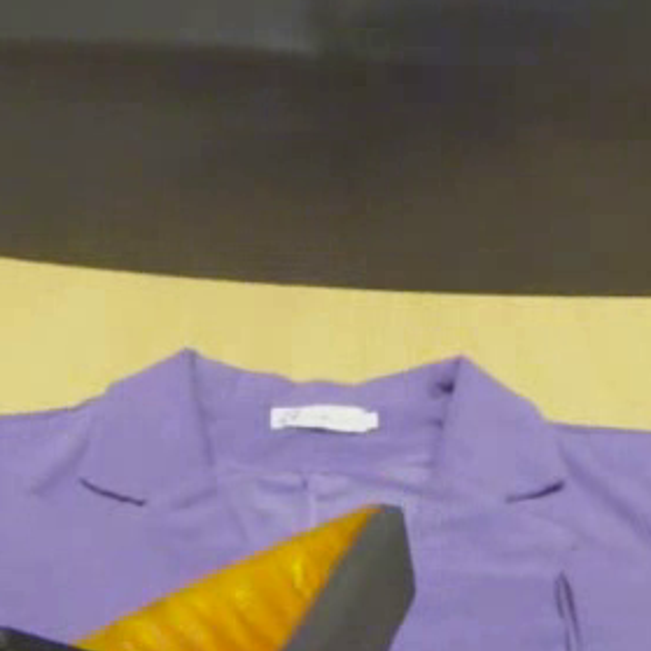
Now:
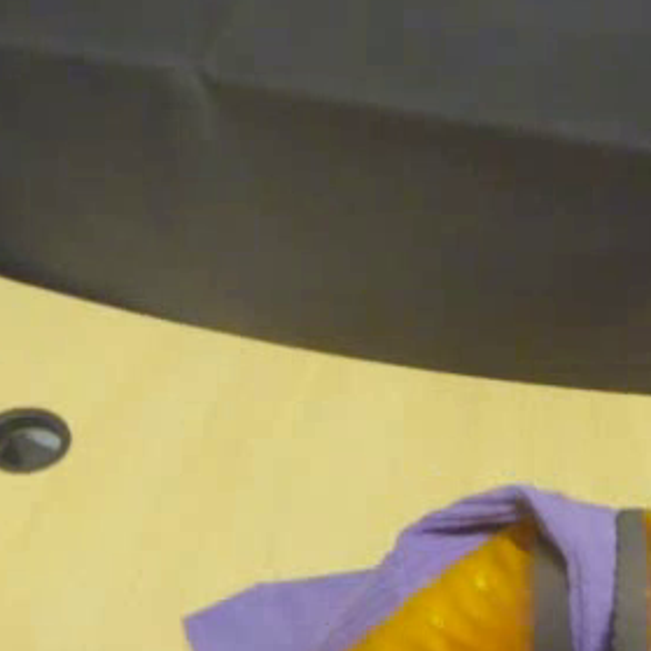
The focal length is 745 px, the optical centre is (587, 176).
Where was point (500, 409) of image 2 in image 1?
[170, 300]
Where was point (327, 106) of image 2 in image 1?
[28, 48]
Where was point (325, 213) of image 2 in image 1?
[36, 141]
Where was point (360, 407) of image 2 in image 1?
[58, 301]
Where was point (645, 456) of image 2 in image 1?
[301, 335]
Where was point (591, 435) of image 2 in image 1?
[265, 320]
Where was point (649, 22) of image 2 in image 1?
out of view
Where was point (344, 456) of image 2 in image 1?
[32, 335]
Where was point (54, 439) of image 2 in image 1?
out of view
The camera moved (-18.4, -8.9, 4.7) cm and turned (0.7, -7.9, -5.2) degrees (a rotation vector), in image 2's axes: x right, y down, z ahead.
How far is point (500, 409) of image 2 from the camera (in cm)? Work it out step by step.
Match in image 1: (170, 300)
Lens distortion: too large to triangulate
Depth ≈ 46.1 cm
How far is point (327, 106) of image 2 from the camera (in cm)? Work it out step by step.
Match in image 1: (28, 48)
Lens distortion: too large to triangulate
Depth ≈ 45.2 cm
